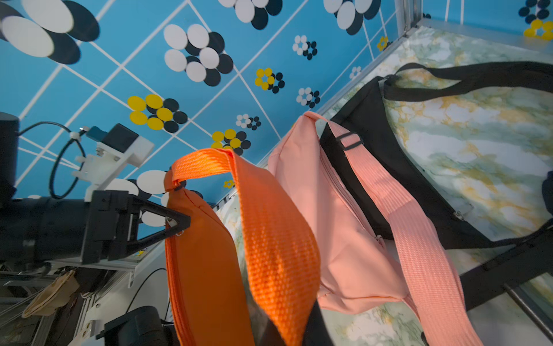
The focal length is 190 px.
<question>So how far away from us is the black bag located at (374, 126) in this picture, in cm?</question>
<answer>37.0 cm</answer>
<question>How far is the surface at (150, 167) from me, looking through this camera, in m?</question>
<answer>0.457 m</answer>
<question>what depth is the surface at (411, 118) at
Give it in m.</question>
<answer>0.345 m</answer>
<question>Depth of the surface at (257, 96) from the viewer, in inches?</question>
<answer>17.8 in</answer>
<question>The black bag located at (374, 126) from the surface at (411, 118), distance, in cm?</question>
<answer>6.0 cm</answer>
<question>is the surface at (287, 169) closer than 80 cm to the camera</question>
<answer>yes</answer>
